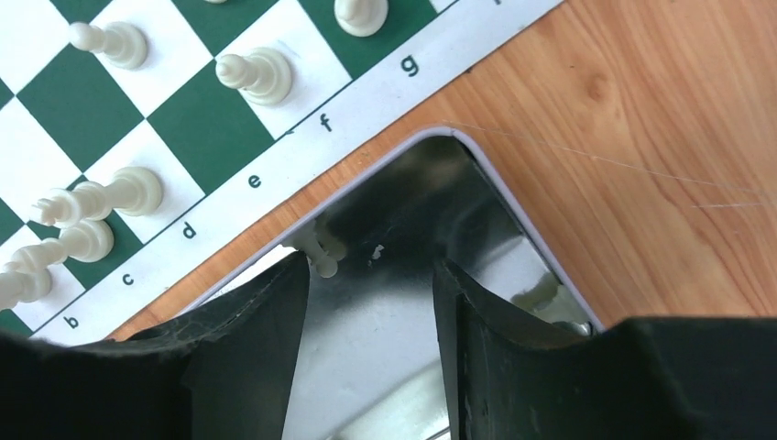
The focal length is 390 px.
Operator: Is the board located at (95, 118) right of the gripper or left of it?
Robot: left
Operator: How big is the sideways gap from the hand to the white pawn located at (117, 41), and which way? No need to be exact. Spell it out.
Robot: nine centimetres left
